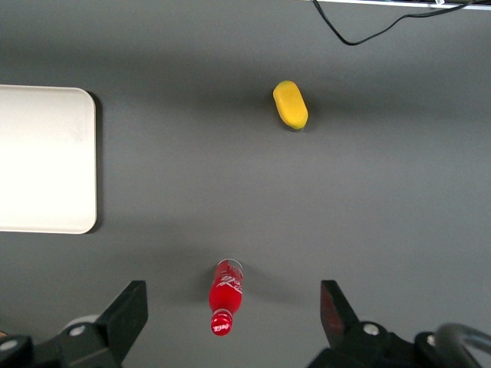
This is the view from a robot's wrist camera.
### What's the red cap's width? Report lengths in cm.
3 cm

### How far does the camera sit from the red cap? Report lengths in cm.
40 cm

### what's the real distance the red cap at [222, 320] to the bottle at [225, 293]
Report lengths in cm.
6 cm

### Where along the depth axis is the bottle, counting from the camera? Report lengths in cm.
45 cm

